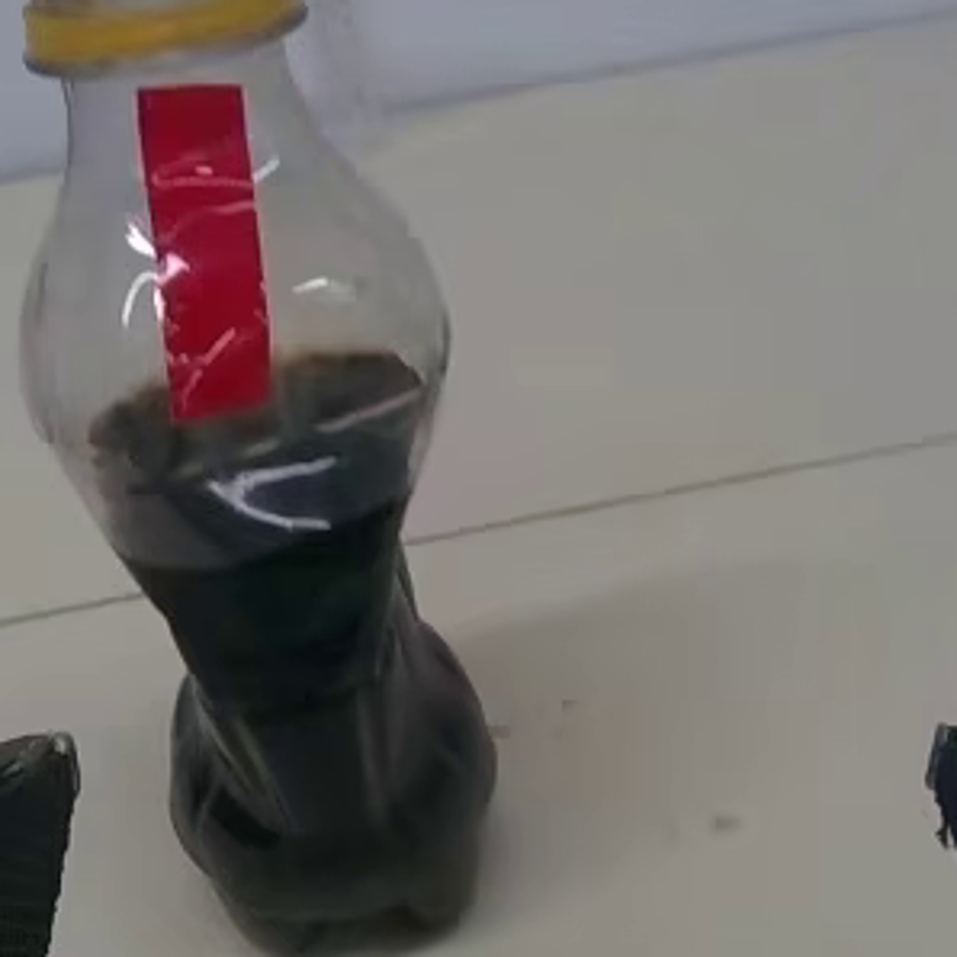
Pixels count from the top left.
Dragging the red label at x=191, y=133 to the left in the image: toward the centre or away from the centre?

away from the centre

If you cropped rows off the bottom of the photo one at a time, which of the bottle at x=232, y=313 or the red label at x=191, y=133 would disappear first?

the bottle

